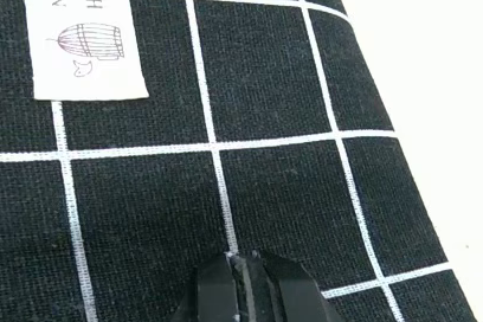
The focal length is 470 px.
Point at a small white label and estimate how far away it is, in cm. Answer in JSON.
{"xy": [81, 31], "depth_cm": 10.8}
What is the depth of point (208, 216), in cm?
10.5
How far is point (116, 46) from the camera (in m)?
0.110
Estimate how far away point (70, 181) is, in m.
0.097
